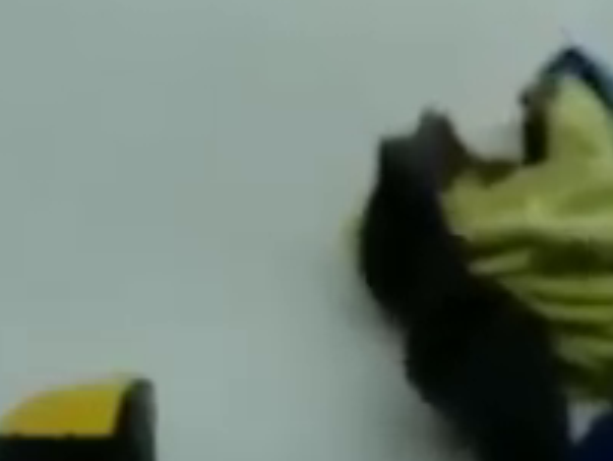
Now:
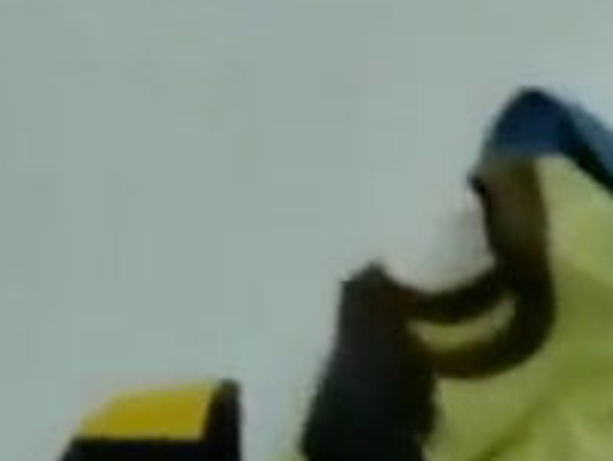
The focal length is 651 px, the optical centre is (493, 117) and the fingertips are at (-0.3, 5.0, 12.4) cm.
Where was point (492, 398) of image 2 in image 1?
[488, 195]
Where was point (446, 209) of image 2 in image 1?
[503, 119]
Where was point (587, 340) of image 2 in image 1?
[557, 164]
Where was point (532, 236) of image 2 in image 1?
[543, 112]
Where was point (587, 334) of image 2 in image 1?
[557, 160]
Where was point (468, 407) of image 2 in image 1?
[475, 191]
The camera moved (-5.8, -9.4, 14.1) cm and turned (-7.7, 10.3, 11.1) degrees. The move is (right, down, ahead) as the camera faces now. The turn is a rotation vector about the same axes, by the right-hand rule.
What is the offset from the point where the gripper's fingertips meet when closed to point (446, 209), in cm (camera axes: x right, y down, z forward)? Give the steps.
Match in image 1: (503, 119)
Lens distortion: small
Corrected for the turn = (503, 119) rotated by (7.7, -10.3, -11.1) degrees = (377, 40)
Disparity in y = 40 − 209 = -169 px
Pixels from centre = 40 − 117 = -77 px
Depth = (focal length × move down − pixels from centre × move ahead) ÷ disparity = (651 × (-9.4) − (-77) × 14.1) ÷ (-169) = (-6119.4 − (-1085.7)) ÷ (-169) = -5033.7 ÷ (-169) = 29.8 cm
Right of the camera = (x − centre x) × depth ÷ focal length = (446 − 493) × 29.8 ÷ 651 = -2.2 cm
Down from the camera = (y − centre y) × depth ÷ focal length = (209 − 117) × 29.8 ÷ 651 = 4.2 cm
Offset = (right, down, depth) − fingertips = (-2.2, 4.2, 29.8) − (-0.3, 5.0, 12.4) = (-1.9, -0.8, 17.4) cm
Between the fingers? no
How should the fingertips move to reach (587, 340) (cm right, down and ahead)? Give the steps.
Match in image 1: (557, 164)
Lens distortion: small
Corrected for the turn = (557, 164) rotated by (7.7, -10.3, -11.1) degrees = (440, 75)
Disparity in y = 75 − 340 = -265 px
Pixels from centre = 75 − 117 = -42 px
Depth = (focal length × move down − pixels from centre × move ahead) ÷ disparity = (651 × (-9.4) − (-42) × 14.1) ÷ (-265) = (-6119.4 − (-592.2)) ÷ (-265) = -5527.2 ÷ (-265) = 20.9 cm
Right of the camera ≈ 3.2 cm
Down from the camera ≈ 7.5 cm
Offset = (right, down, depth) − fingertips = (3.2, 7.5, 20.9) − (-0.3, 5.0, 12.4) = (3.5, 2.5, 8.5) cm
Between the fingers? no
